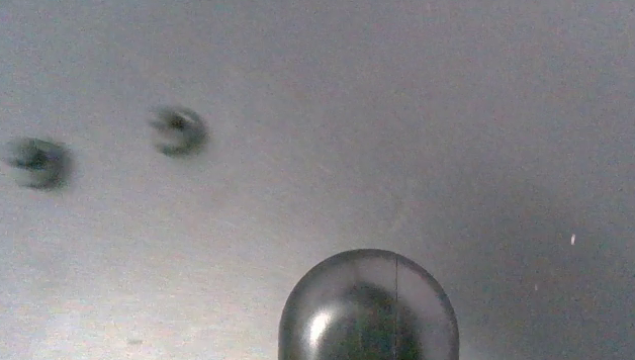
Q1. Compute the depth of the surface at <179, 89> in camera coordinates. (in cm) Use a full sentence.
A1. Relative to the camera, the surface at <179, 89> sits at a depth of 25.5 cm.

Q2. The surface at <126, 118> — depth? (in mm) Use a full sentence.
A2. The surface at <126, 118> has a depth from the camera of 254 mm.

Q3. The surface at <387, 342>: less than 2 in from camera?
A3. Nope

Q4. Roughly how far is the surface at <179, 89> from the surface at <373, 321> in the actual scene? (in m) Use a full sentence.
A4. The segment joining the surface at <179, 89> and the surface at <373, 321> has a length of 0.207 m.

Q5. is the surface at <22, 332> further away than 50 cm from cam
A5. Nope

